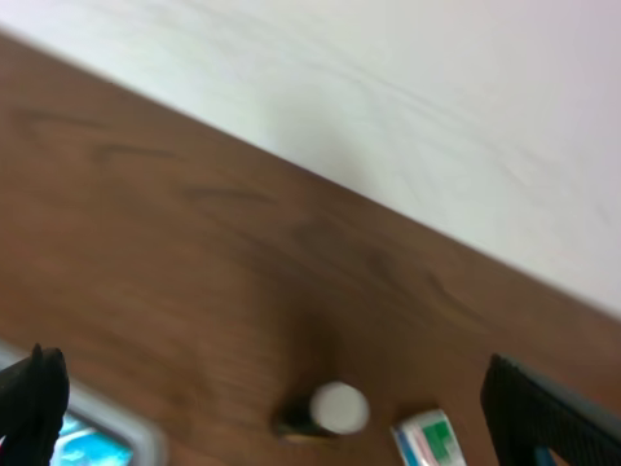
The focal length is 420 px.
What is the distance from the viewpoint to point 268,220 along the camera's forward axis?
473 millimetres

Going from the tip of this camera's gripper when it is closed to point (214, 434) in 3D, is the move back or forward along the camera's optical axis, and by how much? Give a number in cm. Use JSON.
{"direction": "forward", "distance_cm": 25.4}

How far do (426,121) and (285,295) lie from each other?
8.83 inches

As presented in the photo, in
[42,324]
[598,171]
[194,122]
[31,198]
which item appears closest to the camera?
[42,324]

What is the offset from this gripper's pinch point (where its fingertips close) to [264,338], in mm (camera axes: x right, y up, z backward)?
(-37, -68, -310)

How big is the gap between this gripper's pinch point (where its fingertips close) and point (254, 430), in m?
0.303

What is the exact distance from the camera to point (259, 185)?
1.610ft

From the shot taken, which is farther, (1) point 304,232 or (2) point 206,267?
(1) point 304,232

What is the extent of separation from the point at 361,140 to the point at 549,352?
0.344 meters

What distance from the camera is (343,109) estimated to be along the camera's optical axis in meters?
0.430

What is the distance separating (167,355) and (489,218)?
0.391 metres

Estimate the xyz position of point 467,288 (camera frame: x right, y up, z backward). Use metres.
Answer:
(0.191, -0.067, -0.532)

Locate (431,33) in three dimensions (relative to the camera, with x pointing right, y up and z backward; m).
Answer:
(0.099, 0.165, -0.354)

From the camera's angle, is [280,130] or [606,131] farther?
[280,130]

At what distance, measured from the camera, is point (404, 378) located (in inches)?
17.30

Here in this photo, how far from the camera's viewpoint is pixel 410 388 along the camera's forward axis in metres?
0.437

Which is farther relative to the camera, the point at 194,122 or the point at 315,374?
the point at 194,122

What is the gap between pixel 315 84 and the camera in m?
0.415

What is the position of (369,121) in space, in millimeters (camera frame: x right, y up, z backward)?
(59, 114, -435)

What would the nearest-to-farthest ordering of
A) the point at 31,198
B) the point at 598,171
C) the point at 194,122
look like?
1. the point at 31,198
2. the point at 598,171
3. the point at 194,122

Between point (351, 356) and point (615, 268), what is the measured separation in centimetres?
35.3

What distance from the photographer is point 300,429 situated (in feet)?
1.076

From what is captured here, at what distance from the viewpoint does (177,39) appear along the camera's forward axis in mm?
411

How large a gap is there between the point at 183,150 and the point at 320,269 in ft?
0.683

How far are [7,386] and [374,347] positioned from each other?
0.404 meters

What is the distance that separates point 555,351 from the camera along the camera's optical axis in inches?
21.03

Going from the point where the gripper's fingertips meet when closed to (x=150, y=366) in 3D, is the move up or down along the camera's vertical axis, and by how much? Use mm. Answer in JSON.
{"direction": "down", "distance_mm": 82}
